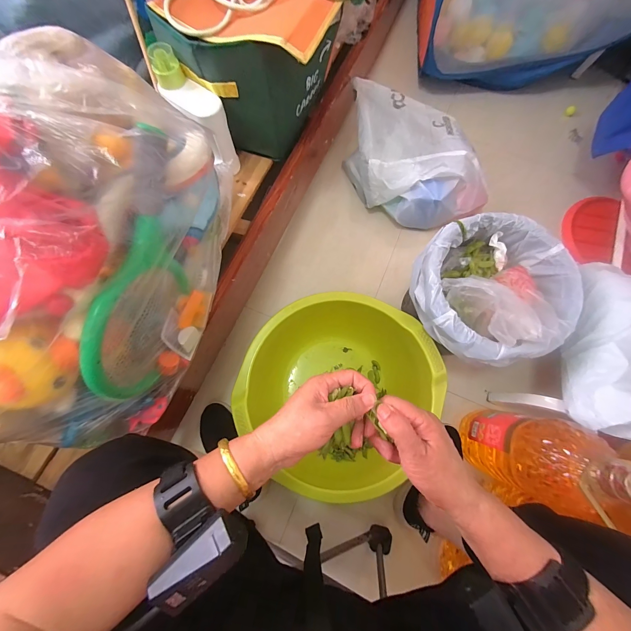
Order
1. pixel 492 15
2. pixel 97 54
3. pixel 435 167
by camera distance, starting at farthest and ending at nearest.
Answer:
pixel 492 15, pixel 435 167, pixel 97 54

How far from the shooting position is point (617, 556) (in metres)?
0.33

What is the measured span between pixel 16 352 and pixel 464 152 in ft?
2.96

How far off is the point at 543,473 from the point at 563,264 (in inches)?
15.32

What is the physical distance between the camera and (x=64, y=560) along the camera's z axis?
0.21 m

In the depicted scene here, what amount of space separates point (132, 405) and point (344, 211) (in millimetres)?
747

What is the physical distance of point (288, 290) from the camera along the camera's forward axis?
81.6 cm

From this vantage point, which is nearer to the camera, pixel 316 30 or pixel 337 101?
pixel 316 30

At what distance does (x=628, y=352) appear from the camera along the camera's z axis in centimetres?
54.0

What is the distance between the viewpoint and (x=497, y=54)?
0.93m

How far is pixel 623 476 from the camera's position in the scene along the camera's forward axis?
397mm

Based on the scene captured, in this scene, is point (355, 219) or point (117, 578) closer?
point (117, 578)

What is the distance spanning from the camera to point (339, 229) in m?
0.88

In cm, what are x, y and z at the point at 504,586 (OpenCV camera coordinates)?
(16.0, 23.0, 24.3)

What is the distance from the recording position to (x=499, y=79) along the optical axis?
996mm

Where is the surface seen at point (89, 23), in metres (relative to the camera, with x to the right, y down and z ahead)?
(-0.425, -0.549, 0.538)

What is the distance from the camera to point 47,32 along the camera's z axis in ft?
1.01

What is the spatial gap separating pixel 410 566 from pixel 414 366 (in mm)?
448

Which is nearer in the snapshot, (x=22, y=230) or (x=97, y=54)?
(x=22, y=230)

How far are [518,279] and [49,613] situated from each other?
70.9 centimetres

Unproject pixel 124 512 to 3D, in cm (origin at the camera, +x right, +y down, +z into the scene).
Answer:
(-15.6, 16.1, 23.4)

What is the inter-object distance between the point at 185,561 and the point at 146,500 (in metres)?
0.06

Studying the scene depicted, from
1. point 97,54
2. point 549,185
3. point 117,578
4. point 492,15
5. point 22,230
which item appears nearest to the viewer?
point 117,578
